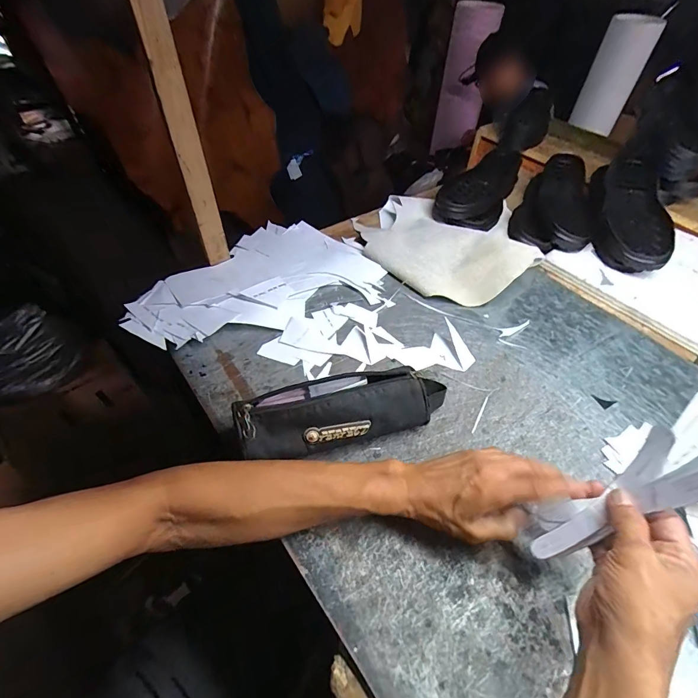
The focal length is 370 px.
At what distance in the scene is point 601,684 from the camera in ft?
0.790

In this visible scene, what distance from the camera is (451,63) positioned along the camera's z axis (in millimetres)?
2159

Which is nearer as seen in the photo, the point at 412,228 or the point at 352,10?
the point at 412,228

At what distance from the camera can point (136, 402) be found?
4.491 feet

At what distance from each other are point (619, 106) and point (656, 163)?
1.696 m

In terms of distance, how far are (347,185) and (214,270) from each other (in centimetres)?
131.6

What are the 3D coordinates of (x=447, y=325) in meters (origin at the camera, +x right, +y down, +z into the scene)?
(0.153, -0.036, 0.578)

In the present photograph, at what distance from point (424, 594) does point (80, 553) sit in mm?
282

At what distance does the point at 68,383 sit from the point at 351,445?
118.1 centimetres

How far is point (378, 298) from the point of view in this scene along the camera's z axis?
61.5 centimetres

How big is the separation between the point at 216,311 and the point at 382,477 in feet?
1.120

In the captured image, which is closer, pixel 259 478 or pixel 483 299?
pixel 259 478

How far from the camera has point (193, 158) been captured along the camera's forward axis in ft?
1.682

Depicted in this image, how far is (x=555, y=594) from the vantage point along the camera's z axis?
354 millimetres

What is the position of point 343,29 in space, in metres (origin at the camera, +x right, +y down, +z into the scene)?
(-0.019, -1.139, 1.315)

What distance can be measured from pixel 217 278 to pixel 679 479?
0.608 m

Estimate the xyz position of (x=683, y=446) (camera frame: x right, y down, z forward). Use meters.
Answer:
(0.269, 0.079, 0.299)

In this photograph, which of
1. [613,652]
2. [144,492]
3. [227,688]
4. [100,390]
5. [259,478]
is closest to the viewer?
[613,652]

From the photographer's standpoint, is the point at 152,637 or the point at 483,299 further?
the point at 483,299

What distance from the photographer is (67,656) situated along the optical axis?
426mm

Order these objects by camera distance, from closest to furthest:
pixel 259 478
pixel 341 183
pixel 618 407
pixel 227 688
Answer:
pixel 259 478
pixel 227 688
pixel 618 407
pixel 341 183

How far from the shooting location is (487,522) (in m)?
0.344

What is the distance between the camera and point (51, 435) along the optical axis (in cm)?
124.4
